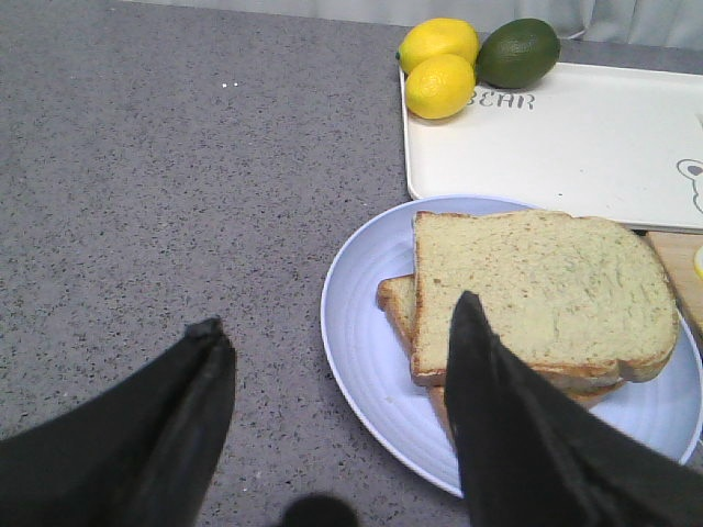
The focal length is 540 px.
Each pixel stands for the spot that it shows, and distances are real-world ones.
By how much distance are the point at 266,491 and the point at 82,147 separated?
0.334 meters

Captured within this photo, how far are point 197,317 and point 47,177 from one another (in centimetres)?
19.5

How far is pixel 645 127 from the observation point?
1.796 ft

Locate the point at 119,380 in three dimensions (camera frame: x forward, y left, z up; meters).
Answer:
(0.311, 0.134, -0.081)

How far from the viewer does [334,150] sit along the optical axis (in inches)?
19.06

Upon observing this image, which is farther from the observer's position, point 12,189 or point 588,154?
point 588,154

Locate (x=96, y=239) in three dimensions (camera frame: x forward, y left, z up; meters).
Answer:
(0.387, 0.183, -0.001)

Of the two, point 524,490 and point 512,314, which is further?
point 512,314

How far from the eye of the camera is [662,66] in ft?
2.155

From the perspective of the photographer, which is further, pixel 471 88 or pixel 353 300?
pixel 471 88

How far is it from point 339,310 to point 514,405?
251 mm

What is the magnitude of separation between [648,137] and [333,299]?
1.274 feet

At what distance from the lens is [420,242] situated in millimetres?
343

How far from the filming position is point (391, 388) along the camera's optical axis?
31.6 centimetres

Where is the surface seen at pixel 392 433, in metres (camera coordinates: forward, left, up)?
(0.287, -0.021, -0.103)

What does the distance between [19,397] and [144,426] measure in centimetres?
28.1

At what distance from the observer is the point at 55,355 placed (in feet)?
1.049

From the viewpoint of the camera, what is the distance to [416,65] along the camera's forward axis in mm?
537

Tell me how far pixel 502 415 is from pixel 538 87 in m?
0.565

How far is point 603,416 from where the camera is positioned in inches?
12.48

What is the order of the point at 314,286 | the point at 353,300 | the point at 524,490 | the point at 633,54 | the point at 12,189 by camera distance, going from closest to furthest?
the point at 524,490, the point at 353,300, the point at 314,286, the point at 12,189, the point at 633,54

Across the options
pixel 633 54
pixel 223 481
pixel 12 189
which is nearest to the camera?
pixel 223 481

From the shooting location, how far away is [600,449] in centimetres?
7.3
